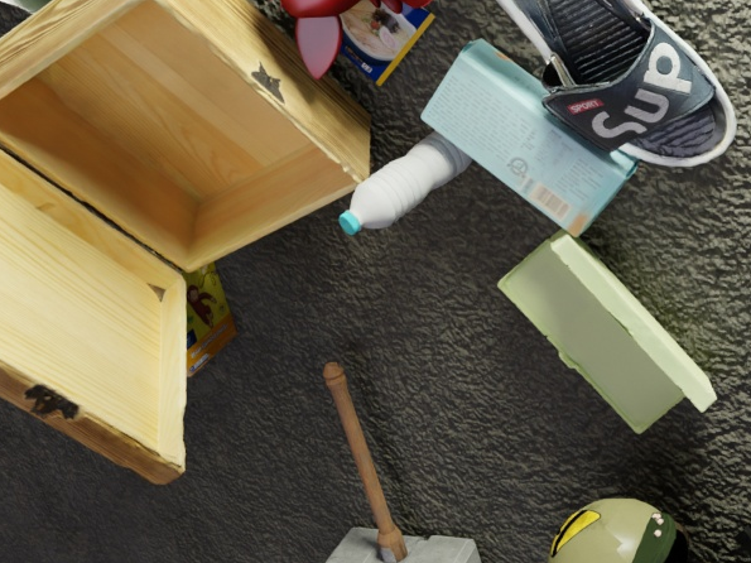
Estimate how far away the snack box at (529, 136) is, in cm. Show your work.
Endpoints: (446, 73), (612, 199)
Real size: about 17.6 cm
Size in the image = sqrt((612 - 446)^2 + (199 - 73)^2) = 208 px
Focal length: about 1160 px
Distance from the camera = focal length * real size / size in the image = 1160 * 17.6 / 208 = 98.2 cm
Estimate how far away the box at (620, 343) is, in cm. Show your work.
Endpoints: (545, 240), (702, 411)
Real size: about 20.0 cm
Size in the image = sqrt((702 - 545)^2 + (411 - 240)^2) = 232 px
Distance from the camera = focal length * real size / size in the image = 1160 * 20.0 / 232 = 100.0 cm
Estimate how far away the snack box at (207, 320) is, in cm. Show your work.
Endpoints: (208, 263), (211, 360)
Real size: about 10.3 cm
Size in the image = sqrt((211 - 208)^2 + (360 - 263)^2) = 97 px
Distance from the camera = focal length * real size / size in the image = 1160 * 10.3 / 97 = 123.2 cm
